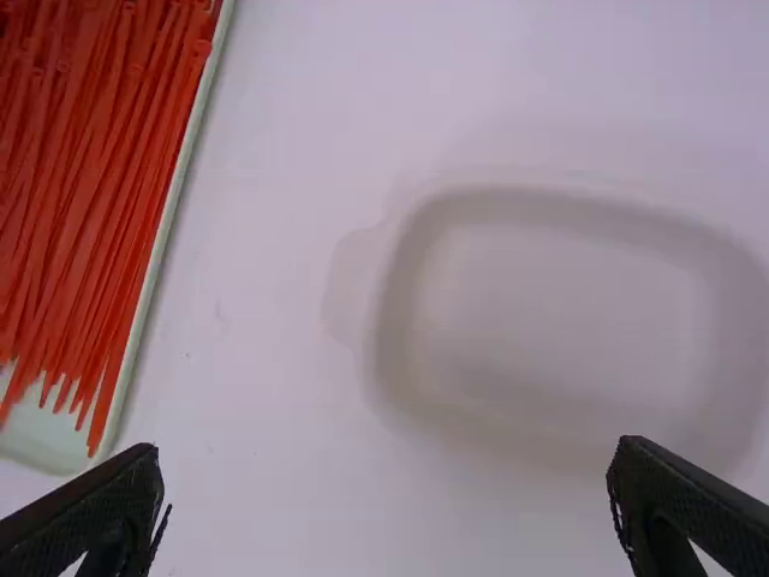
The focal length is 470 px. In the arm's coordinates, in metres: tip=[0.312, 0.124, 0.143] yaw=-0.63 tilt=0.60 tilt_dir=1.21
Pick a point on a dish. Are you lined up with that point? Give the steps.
Dish: at (566, 325)
Going straight down, the gripper lands at: (446, 394)
Offset right in the picture ≈ 0.066 m
Offset up in the picture ≈ 0.038 m
Picture right, in the arm's axes = (cos(yaw), sin(yaw)) = (cos(-0.63), sin(-0.63)) = (0.808, -0.589)
Picture up, in the arm's axes = (-sin(yaw), cos(yaw)) = (0.589, 0.808)
Move = offset right × picture right + offset up × picture up = 0.066 × (0.808, -0.589) + 0.038 × (0.589, 0.808) = (0.076, -0.008) m
New position = tip + move = (0.312, 0.124) + (0.076, -0.008) = (0.388, 0.116) m
Distance to move = √(0.076² + (-0.008)²) = 0.076 m
Lined up (within 0.02 m)? 0.076 ≥ 0.02, so no
